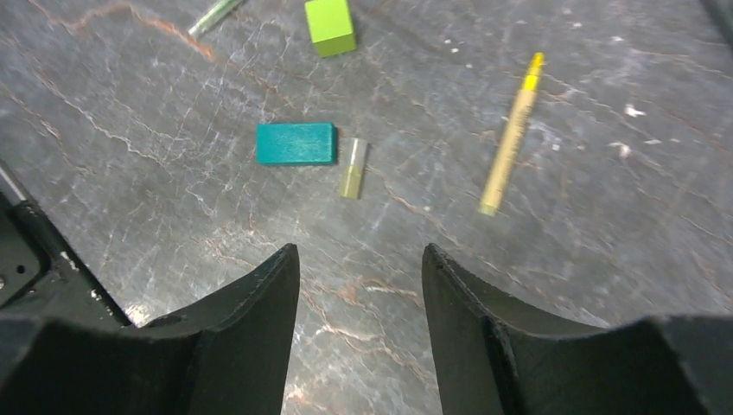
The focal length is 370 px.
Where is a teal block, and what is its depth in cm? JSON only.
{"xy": [294, 144], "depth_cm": 23.7}
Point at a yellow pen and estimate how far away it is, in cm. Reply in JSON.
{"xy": [523, 105], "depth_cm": 22.9}
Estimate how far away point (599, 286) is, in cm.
23.7
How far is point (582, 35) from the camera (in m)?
0.233
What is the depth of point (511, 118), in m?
0.231
